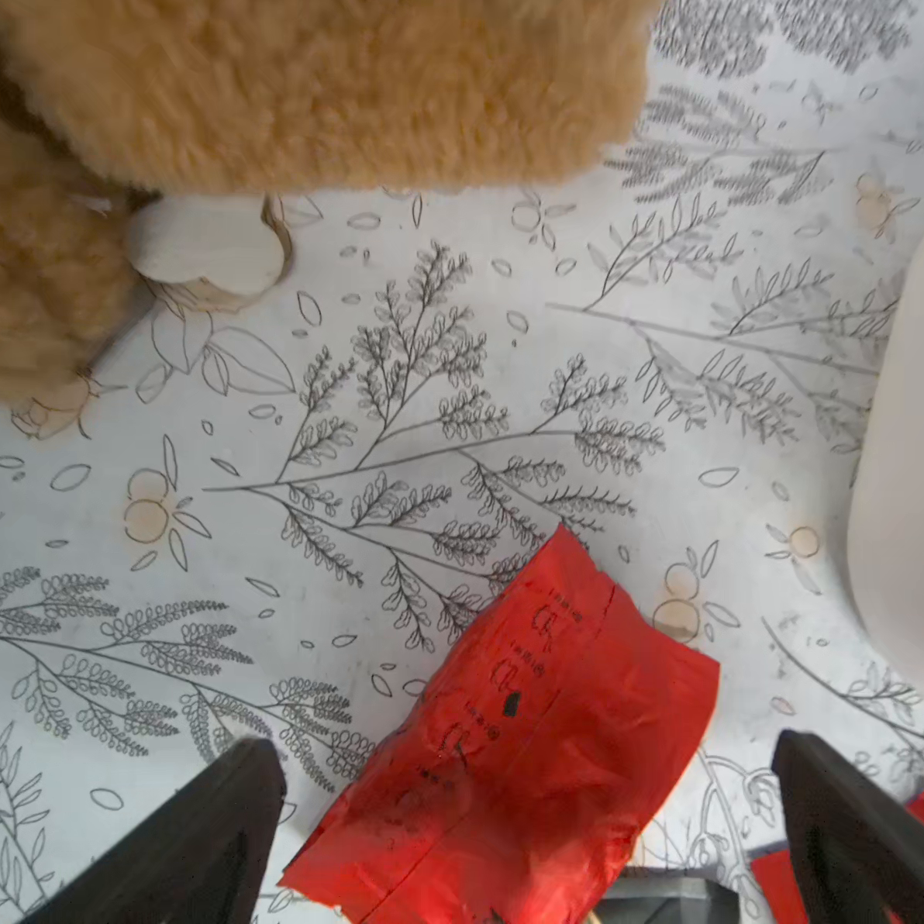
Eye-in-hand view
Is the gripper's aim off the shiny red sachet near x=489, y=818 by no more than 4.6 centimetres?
Yes.
